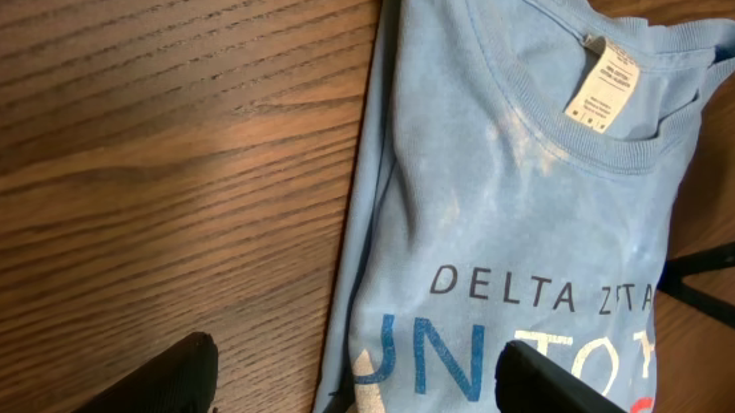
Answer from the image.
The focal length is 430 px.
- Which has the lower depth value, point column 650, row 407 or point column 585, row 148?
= point column 585, row 148
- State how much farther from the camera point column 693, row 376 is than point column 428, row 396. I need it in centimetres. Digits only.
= 15.3
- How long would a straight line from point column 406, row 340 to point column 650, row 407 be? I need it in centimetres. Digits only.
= 18.6
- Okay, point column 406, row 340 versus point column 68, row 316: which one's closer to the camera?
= point column 68, row 316
